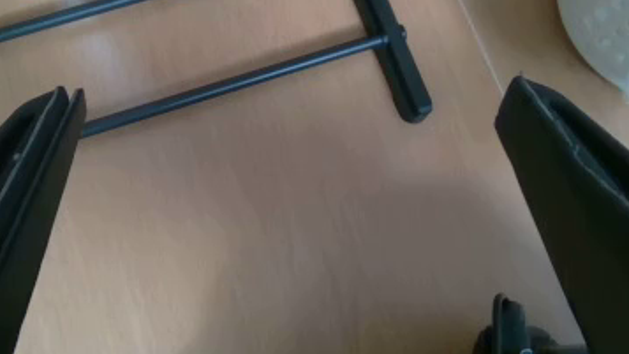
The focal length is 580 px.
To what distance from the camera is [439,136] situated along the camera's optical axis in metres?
0.82

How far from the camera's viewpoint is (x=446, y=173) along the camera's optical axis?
2.666 ft

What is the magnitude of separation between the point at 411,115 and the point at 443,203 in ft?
0.41

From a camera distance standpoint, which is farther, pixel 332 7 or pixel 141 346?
pixel 332 7

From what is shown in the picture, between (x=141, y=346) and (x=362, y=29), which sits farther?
(x=362, y=29)

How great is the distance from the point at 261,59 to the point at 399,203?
0.27 m

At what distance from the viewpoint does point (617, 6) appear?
2.467 feet

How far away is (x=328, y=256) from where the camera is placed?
768 millimetres

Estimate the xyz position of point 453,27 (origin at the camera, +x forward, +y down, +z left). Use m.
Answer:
(0.851, -0.220, -0.201)

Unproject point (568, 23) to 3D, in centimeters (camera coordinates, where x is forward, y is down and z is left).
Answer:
(85.7, -22.3, -36.3)

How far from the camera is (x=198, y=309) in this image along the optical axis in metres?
0.73

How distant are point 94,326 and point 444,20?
0.64 meters

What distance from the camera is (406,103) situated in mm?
799

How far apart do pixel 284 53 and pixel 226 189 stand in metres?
0.21

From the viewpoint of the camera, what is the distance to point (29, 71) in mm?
736

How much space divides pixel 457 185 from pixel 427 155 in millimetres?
56

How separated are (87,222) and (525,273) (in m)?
0.58

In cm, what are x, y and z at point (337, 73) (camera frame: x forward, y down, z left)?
(81.0, -14.7, -3.1)

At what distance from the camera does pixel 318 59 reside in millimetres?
790

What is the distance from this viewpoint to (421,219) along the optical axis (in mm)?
797

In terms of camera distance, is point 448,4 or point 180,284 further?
point 448,4
